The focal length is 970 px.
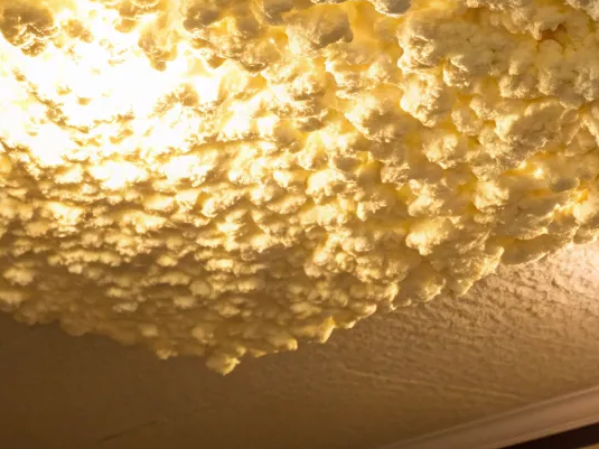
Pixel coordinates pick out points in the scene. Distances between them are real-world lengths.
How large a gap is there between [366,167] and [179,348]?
83 centimetres

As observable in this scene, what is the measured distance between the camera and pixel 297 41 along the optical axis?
1.32 m

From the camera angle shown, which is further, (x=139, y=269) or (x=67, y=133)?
(x=139, y=269)

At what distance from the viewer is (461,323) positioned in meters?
2.44

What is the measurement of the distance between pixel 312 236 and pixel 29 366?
4.24 feet

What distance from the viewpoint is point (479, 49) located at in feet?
4.37

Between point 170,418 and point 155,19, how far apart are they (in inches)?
78.6

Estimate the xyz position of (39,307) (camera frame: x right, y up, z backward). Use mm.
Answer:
(-562, -178, -2122)

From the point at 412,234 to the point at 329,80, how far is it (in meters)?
0.42

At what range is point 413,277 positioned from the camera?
1.90 m

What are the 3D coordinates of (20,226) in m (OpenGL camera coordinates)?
(-0.53, 0.00, -1.86)

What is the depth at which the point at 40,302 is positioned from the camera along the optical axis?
6.94 ft

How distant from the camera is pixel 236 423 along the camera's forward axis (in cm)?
318

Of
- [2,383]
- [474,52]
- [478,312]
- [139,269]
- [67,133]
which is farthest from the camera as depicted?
[2,383]

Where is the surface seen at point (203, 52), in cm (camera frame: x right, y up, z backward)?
(-14, 25, -139)

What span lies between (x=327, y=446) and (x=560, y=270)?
1457mm

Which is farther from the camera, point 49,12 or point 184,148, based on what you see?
point 184,148

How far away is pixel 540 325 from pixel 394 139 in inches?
44.0

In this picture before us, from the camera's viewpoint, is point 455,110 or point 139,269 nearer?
point 455,110

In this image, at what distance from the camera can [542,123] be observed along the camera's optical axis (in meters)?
1.44

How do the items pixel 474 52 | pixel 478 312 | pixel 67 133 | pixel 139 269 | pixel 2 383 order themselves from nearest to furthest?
1. pixel 474 52
2. pixel 67 133
3. pixel 139 269
4. pixel 478 312
5. pixel 2 383

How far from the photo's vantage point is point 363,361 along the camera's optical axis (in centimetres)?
269

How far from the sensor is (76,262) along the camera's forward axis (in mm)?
1957
